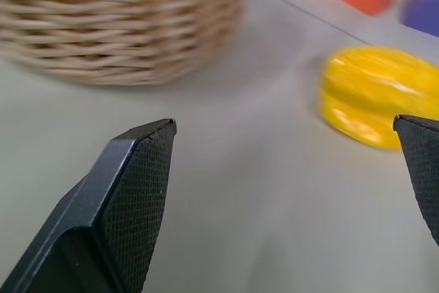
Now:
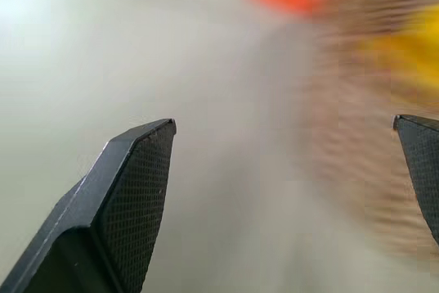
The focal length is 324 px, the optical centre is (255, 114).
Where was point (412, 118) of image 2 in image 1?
on the gripper
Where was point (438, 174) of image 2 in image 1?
on the gripper
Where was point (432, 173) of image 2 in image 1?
on the gripper
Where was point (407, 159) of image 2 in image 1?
on the gripper
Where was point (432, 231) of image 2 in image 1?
on the gripper
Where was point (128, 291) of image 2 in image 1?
on the gripper
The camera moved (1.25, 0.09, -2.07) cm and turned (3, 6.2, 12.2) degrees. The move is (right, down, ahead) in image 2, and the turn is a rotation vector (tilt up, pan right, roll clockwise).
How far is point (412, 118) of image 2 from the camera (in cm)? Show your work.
In image 1: it moves with the camera, so can't triangulate
Depth by eye ≈ 9.5 cm
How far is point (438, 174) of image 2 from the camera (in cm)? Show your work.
In image 1: it moves with the camera, so can't triangulate
Depth by eye ≈ 7.9 cm
